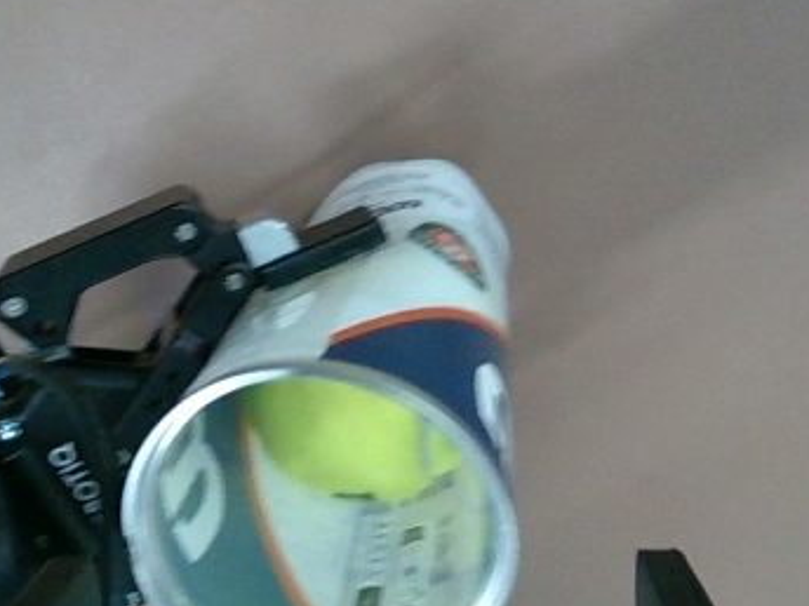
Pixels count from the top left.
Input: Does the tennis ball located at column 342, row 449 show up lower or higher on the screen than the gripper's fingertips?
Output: higher
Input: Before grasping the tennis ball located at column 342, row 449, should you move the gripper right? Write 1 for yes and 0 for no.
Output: 0
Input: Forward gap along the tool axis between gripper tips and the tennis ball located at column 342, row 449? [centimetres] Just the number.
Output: 9.3
